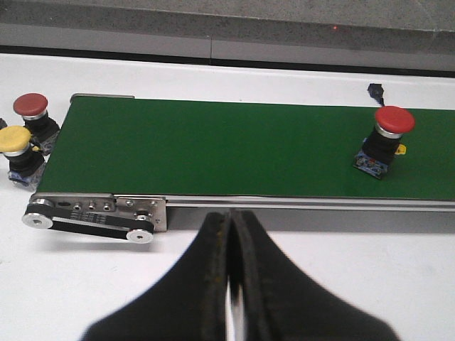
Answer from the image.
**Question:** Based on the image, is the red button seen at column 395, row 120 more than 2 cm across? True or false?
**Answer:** true

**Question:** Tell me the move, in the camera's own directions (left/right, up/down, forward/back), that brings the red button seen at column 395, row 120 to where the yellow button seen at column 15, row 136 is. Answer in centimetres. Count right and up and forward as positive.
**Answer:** -40.2, -1.5, 2.6

